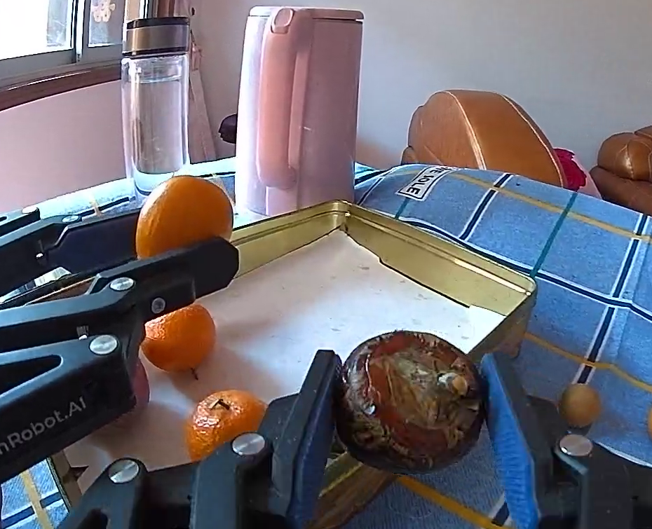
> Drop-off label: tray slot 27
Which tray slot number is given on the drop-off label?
The drop-off label gives tray slot 27.
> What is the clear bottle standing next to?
The clear bottle is standing next to a pink pitcher.
> Out of the point at (x=409, y=410) and the surface at (x=456, y=84), which is closer in? Answer in a sentence.
In this photo, of the point at (x=409, y=410) and the surface at (x=456, y=84), the one closer to the camera is the point at (x=409, y=410).
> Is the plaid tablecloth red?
No, the plaid tablecloth is mainly blue.
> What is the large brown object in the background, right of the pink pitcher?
A brown leather sofa or armchair.
> Can you tell how far the tan round fruit at (x=580, y=405) is from the camera? Answer in a sentence.
In camera coordinates, the tan round fruit at (x=580, y=405) has a depth of 20.1 centimetres.
